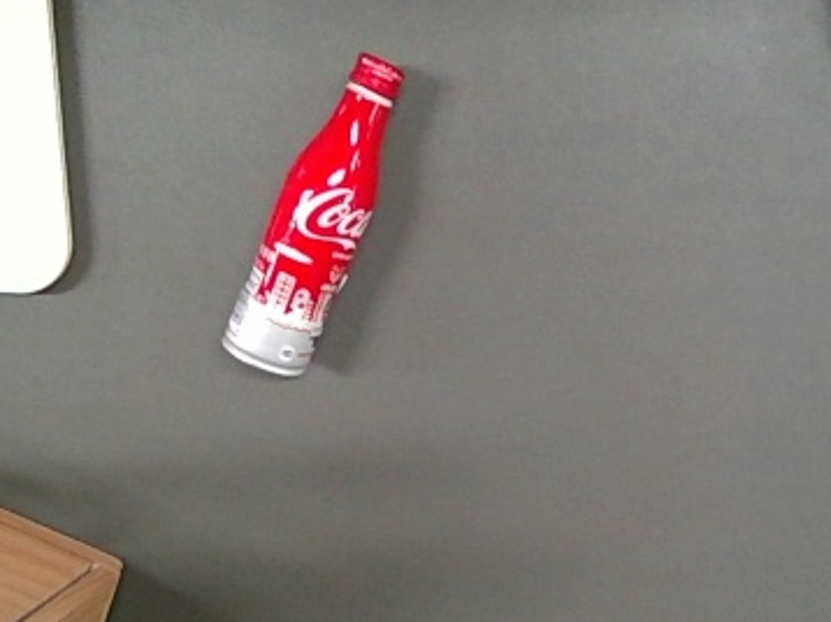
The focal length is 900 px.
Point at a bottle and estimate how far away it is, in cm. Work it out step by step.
Location: (326, 203)
Opposite edges: (257, 367), (385, 61)
Apparent size = sqrt((385 - 257)^2 + (367 - 61)^2) = 332 px
Actual size ≈ 18.6 cm
Depth = focal length * actual size / apparent size = 900 * 18.6 / 332 = 50.4 cm
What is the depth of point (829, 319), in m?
0.54
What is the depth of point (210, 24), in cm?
52.3
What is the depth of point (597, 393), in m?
0.56
